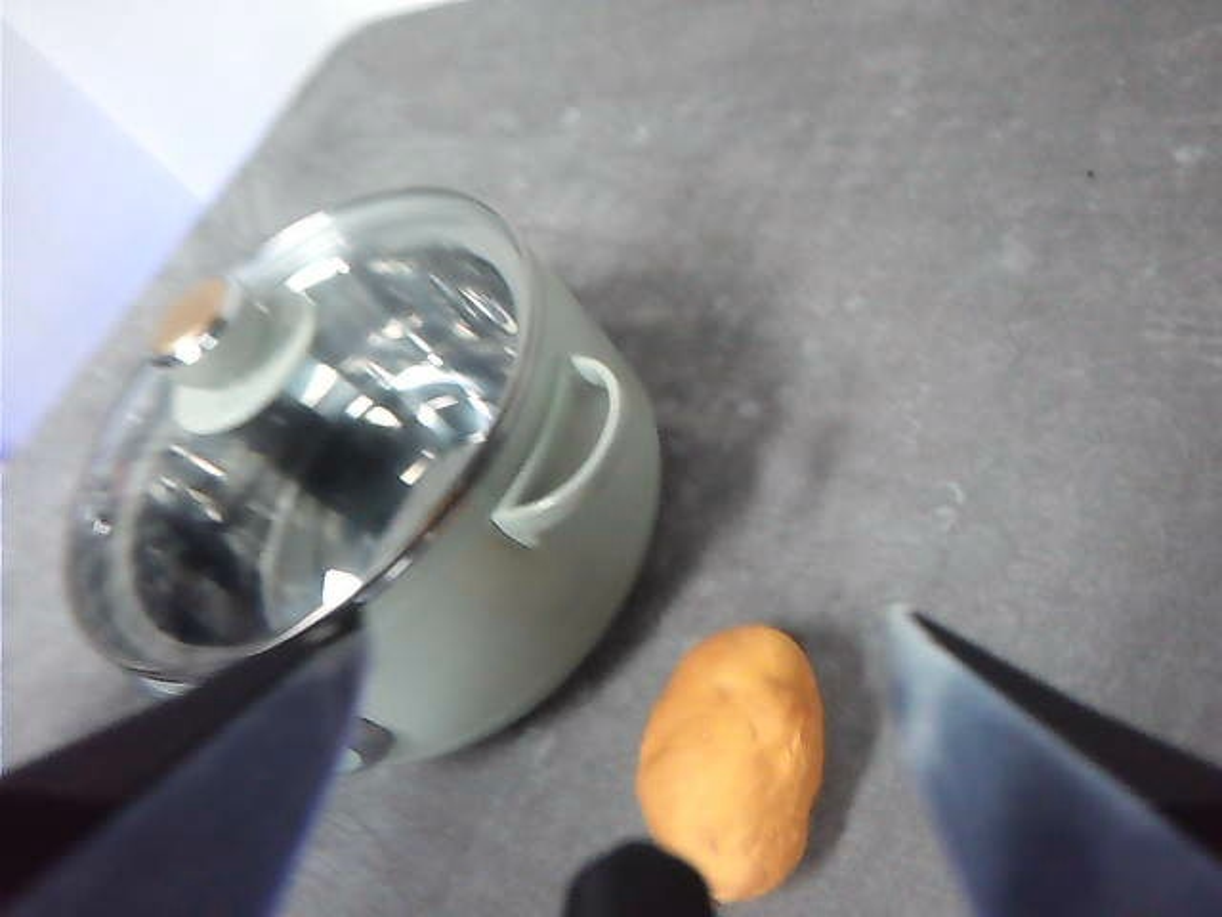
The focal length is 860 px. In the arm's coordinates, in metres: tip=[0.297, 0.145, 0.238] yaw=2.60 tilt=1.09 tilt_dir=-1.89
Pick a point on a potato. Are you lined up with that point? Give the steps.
Potato: pixel (736, 759)
Spot straight below the gripper: (879, 914)
Offset right in the image ~ -0.032 m
Offset up in the image ~ 0.039 m
Image right, in the arm's axes = (cos(yaw), sin(yaw)) = (cos(2.60), sin(2.60)) = (-0.857, 0.516)
Image up, in the arm's axes = (-sin(yaw), cos(yaw)) = (-0.516, -0.857)
Move = offset right * image right + offset up * image up = -0.032 * (-0.857, 0.516) + 0.039 * (-0.516, -0.857) = (0.007, -0.050) m
Goal = tip + move = (0.297, 0.145) + (0.007, -0.050) = (0.304, 0.095) m
Length of the move = sqrt(0.007**2 + (-0.050)**2) = 0.050 m
Lined up (within 0.02 m)? 0.050 >= 0.02, so no
